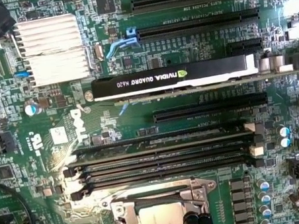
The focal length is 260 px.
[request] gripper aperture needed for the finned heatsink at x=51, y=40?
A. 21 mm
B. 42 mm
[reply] B. 42 mm
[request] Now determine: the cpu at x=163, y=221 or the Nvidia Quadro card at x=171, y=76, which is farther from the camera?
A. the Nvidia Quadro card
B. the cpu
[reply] B. the cpu
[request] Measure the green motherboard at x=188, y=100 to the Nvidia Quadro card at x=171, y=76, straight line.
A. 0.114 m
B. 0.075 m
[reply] B. 0.075 m
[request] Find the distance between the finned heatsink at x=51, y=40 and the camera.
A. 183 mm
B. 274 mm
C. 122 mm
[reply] A. 183 mm
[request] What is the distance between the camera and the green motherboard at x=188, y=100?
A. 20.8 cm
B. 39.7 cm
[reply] A. 20.8 cm
